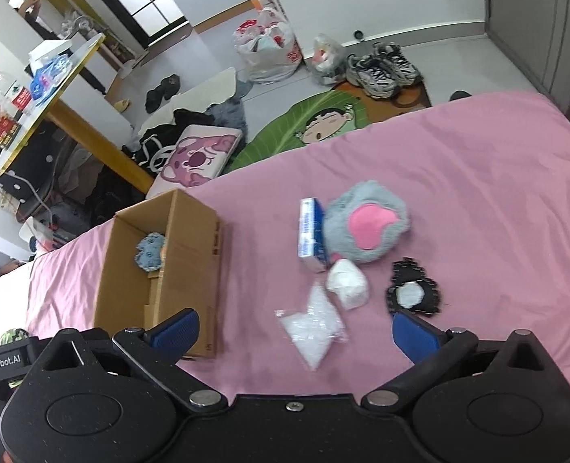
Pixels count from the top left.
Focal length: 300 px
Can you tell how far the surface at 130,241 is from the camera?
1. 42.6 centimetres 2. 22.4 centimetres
1

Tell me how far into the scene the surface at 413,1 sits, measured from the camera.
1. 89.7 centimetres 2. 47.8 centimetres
1

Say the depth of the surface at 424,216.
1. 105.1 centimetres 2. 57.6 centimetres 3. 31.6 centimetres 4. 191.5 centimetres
3

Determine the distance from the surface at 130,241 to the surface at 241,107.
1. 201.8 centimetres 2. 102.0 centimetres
2

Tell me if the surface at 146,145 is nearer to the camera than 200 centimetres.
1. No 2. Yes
2

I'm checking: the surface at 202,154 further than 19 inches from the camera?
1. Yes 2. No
1

